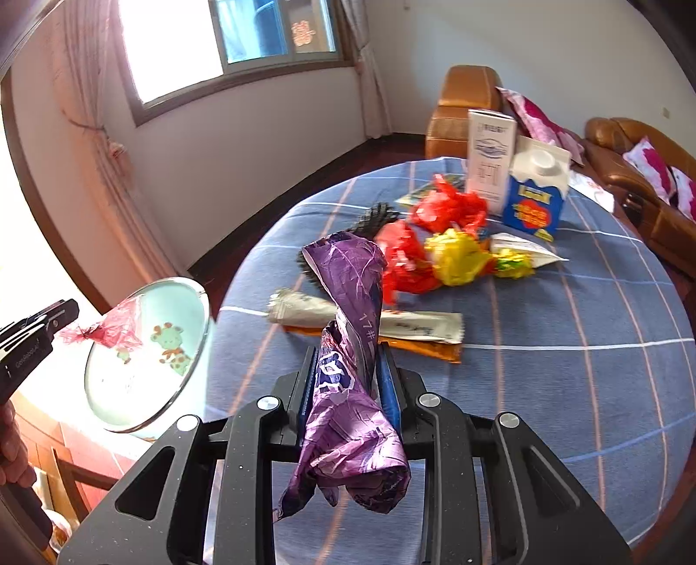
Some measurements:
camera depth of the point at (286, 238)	30.7 centimeters
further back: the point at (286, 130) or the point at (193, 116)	the point at (286, 130)
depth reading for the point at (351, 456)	6.6 centimeters
